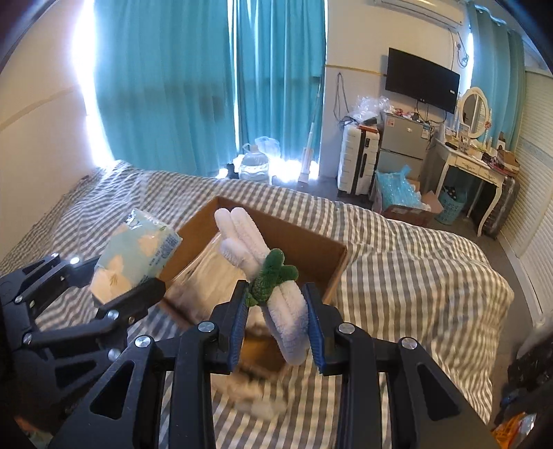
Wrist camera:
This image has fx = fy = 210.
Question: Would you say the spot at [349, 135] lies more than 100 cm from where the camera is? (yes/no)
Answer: yes

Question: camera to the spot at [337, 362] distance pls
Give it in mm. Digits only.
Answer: 62

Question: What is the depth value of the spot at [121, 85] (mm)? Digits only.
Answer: 745

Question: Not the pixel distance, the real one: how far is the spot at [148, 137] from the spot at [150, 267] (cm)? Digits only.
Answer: 139.2

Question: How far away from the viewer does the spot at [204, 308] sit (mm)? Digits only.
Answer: 224

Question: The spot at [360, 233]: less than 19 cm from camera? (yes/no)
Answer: no

